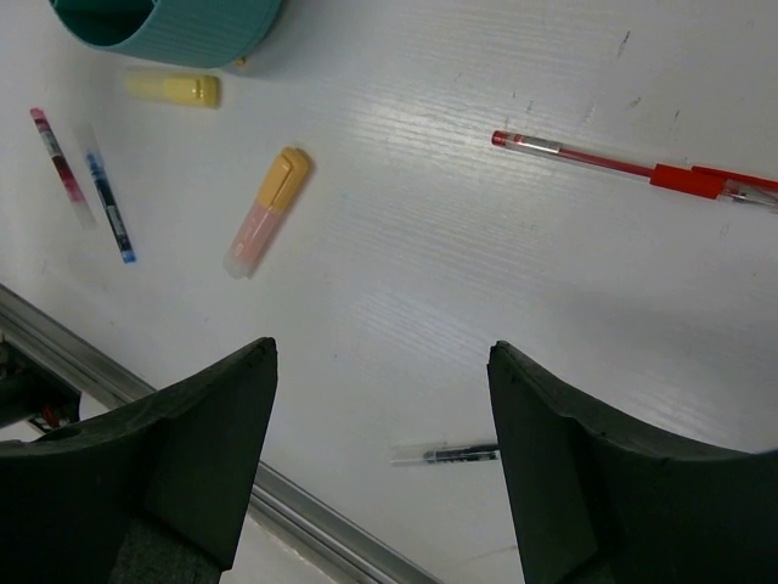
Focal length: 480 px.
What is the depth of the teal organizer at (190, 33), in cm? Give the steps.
Actual size ≈ 11.4 cm
Opposite edges: (74, 34), (265, 34)
Apparent size = 265 − 74 = 191 px
Distance = focal length × actual size ÷ apparent size = 480 × 11.4 ÷ 191 = 28.6 cm
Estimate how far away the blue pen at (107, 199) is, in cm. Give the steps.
Actual size ≈ 14.2 cm
Opposite edges: (83, 127), (129, 262)
Apparent size = √((129 − 83)² + (262 − 127)²) = 143 px
Distance = focal length × actual size ÷ apparent size = 480 × 14.2 ÷ 143 = 47.7 cm
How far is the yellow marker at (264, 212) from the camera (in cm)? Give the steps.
Actual size ≈ 2.3 cm
Opposite edges: (253, 206), (280, 221)
Apparent size = √((280 − 253)² + (221 − 206)²) = 31 px
Distance = focal length × actual size ÷ apparent size = 480 × 2.3 ÷ 31 = 35.6 cm
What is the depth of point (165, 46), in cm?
28.3
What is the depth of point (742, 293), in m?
0.224
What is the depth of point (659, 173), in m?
0.226
